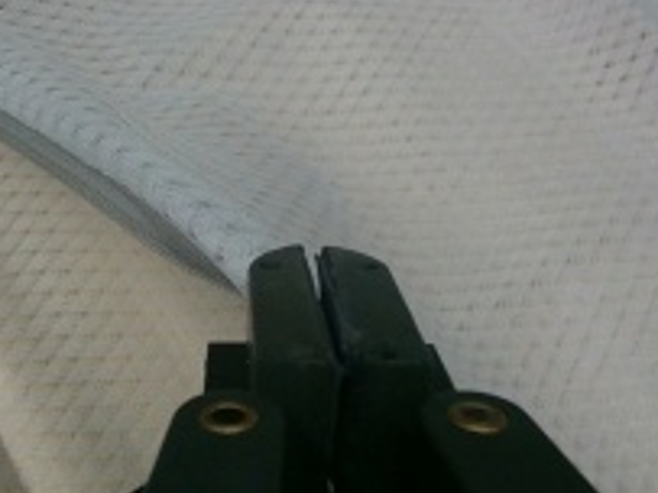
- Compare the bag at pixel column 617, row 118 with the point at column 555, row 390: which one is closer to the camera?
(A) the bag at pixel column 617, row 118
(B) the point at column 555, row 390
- B
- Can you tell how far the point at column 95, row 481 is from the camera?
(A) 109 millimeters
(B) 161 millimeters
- B
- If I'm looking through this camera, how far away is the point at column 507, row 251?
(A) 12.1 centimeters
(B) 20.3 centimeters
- B
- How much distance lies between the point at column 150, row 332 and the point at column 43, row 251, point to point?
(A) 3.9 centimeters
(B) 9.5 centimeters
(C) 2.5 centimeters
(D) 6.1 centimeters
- A
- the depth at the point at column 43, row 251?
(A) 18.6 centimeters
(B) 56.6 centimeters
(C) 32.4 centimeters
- A
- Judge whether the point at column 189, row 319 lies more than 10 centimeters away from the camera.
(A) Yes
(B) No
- A
